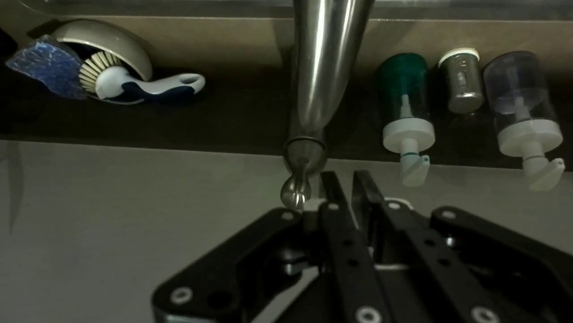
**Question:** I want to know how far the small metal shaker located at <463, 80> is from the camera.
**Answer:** It's about 39.0 centimeters away.

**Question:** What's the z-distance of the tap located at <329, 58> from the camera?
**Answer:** 18.9 centimeters from the camera.

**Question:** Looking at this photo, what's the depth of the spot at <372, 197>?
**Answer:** It's roughly 14.0 centimeters from the lens.

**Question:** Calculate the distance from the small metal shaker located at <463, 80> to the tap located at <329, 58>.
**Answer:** Close to 27.6 centimeters.

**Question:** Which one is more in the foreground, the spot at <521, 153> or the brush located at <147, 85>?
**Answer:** The closer one is the spot at <521, 153>.

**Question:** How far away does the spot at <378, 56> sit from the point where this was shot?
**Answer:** 42.9 centimeters or so.

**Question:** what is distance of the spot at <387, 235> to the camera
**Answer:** It's 12.0 centimeters away.

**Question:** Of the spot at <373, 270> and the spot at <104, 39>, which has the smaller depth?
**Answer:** The spot at <373, 270> is nearer.

